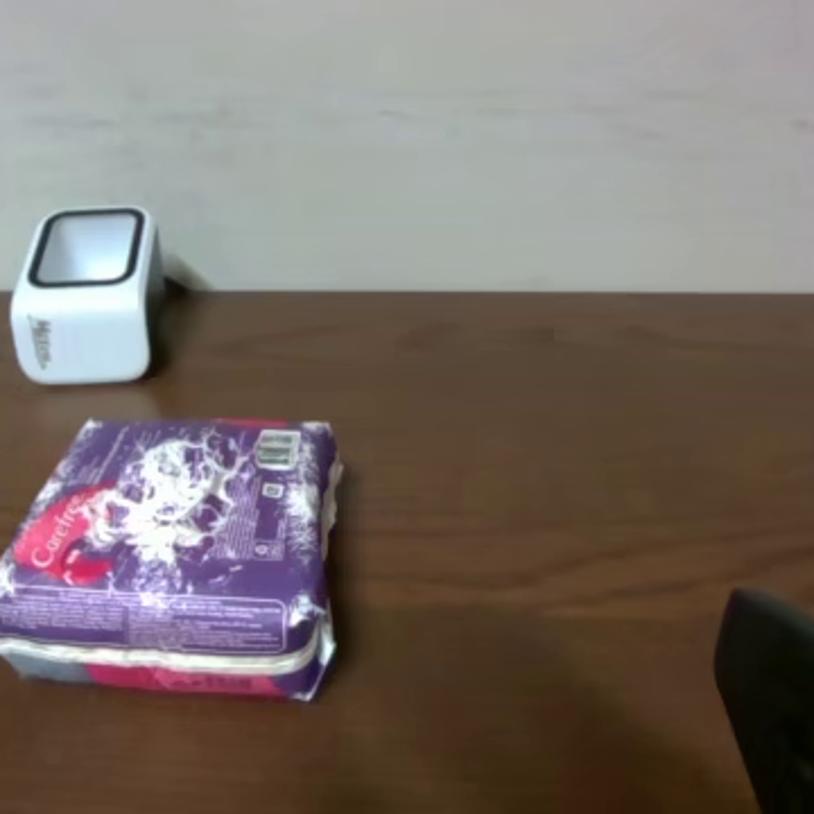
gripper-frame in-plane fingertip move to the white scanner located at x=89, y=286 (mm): left: 156; down: 53
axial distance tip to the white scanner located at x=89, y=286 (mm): 381
